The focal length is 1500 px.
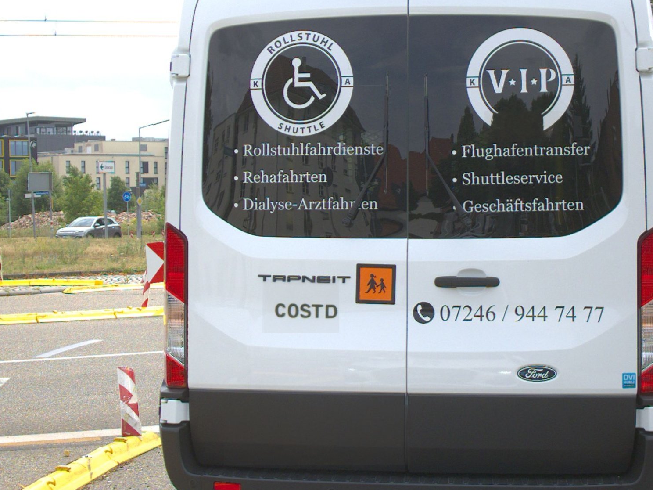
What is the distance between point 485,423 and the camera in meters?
5.33

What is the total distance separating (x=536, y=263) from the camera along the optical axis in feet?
17.7

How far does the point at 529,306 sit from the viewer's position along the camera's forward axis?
5372mm

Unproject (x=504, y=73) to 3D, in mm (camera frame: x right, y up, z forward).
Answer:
(654, 628, 5531)

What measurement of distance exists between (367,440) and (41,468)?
373cm

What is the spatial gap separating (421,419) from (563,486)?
0.56 meters

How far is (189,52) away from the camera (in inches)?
221

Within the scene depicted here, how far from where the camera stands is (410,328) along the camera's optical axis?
539 centimetres

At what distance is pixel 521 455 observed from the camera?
531 centimetres

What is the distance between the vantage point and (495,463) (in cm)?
536

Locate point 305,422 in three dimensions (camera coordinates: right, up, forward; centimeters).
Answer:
(-7, -63, 541)

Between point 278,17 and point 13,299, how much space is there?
1727cm

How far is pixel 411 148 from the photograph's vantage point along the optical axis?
5.37 metres

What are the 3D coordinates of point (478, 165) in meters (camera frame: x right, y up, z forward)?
(0.54, 0.28, 5.36)

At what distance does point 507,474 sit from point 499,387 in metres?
0.31

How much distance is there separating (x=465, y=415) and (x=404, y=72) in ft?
4.08

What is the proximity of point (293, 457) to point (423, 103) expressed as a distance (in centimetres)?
134

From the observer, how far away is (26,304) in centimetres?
2098
